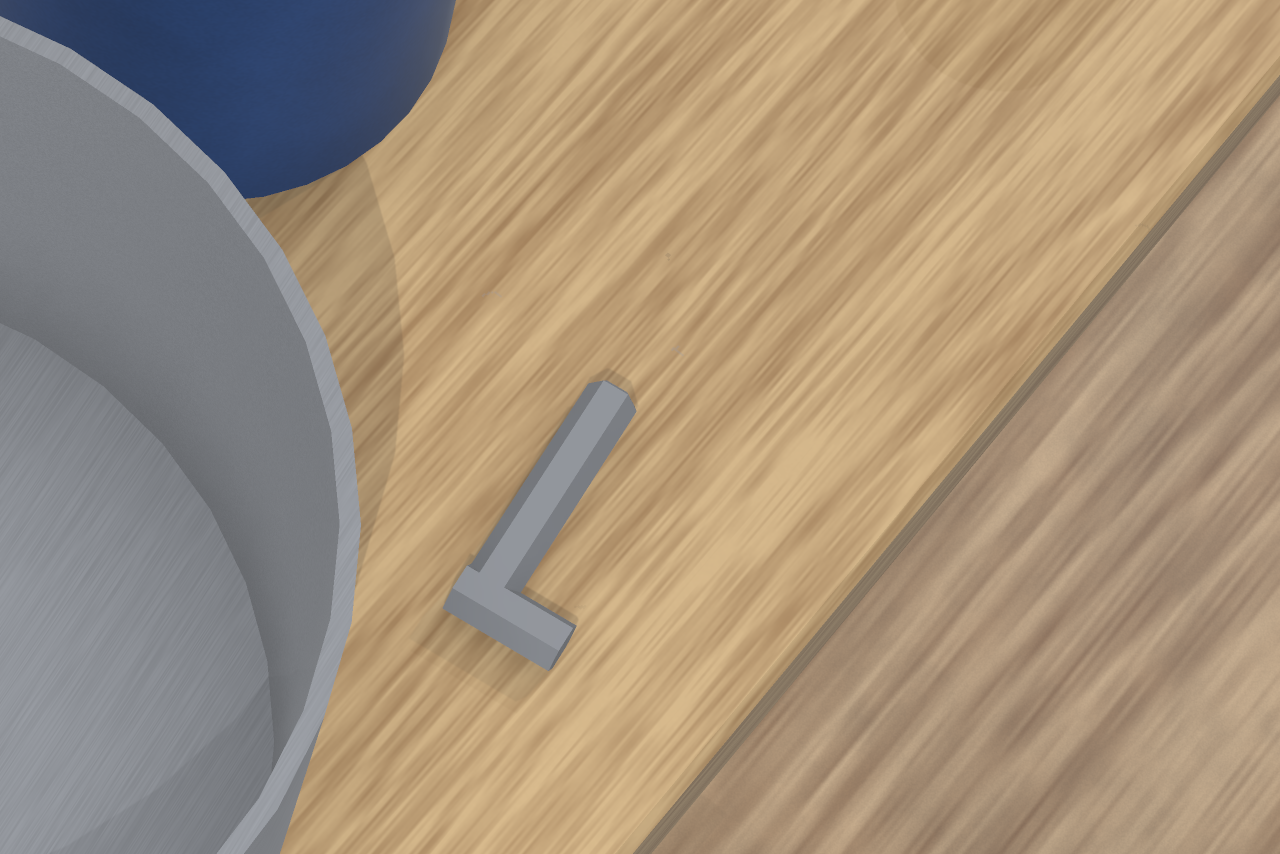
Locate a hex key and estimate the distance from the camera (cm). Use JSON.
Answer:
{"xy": [537, 528], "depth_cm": 74.1}

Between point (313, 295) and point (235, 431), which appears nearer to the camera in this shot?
point (235, 431)

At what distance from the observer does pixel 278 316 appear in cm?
66.1

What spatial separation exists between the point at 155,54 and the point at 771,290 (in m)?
0.118

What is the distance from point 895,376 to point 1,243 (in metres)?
0.154

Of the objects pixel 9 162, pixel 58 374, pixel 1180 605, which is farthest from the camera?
pixel 1180 605

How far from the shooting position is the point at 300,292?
0.656m

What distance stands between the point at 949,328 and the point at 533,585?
8.7 cm

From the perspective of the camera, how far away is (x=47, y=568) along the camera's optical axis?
73.1 centimetres

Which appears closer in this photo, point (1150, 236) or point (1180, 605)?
point (1150, 236)

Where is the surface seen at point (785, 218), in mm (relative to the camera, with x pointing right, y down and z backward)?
(25, -36, -780)

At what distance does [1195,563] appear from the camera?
5.838 feet

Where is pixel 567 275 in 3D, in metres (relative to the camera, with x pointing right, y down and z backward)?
(-0.012, -0.026, -0.770)

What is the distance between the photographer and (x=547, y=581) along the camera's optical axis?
74.7cm

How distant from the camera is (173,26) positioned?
71.1cm

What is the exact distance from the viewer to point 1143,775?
1740 mm

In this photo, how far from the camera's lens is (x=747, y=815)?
5.610ft

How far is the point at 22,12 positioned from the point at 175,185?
0.240ft
